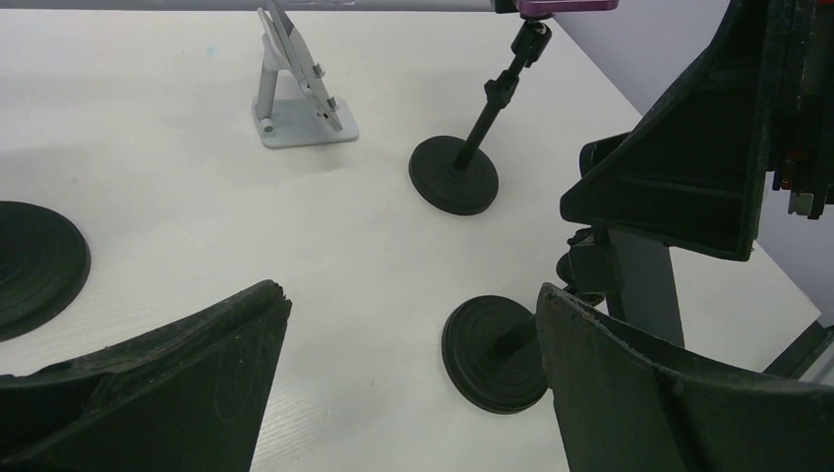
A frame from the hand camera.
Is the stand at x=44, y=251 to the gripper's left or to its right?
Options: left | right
left
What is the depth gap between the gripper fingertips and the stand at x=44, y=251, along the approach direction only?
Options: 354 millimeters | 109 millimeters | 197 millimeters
109 millimeters
